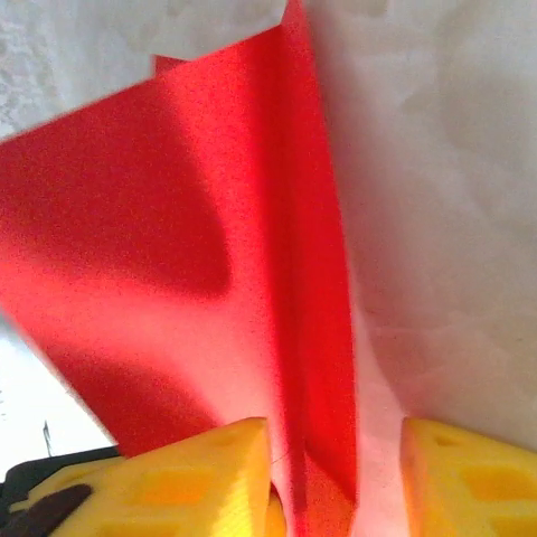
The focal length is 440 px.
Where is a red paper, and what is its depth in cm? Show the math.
Location: (160, 243)
Edge pixels: (17, 320), (344, 263)
Apparent span = √((344 − 17)² + (320 − 263)²) = 332 px
Real span ≈ 6.9 cm
Distance = focal length × real span ÷ apparent span = 440 × 6.9 ÷ 332 = 9.1 cm
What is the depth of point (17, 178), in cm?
8.5
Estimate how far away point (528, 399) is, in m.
0.075
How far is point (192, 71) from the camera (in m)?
0.091
